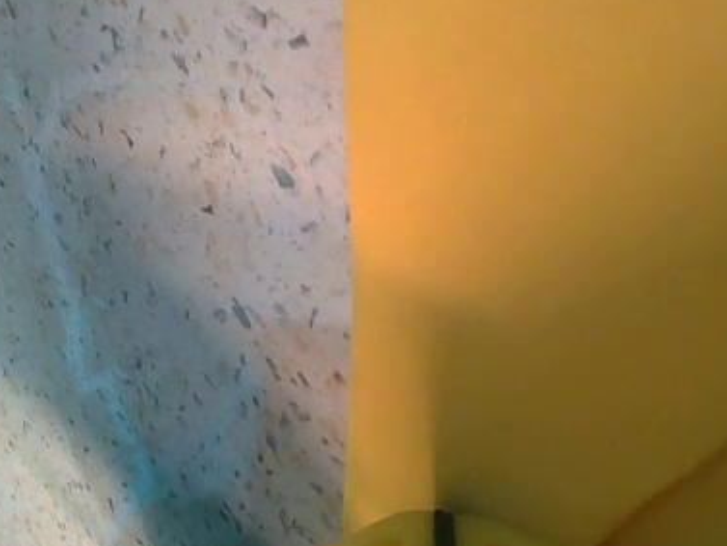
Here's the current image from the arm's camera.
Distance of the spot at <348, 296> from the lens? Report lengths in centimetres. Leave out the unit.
9.5
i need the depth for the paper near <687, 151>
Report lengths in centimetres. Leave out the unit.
5.5
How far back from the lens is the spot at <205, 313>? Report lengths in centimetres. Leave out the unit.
12.3
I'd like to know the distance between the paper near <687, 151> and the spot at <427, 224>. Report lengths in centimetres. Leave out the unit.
2.9
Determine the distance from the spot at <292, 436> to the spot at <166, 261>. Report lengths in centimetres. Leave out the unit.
3.6
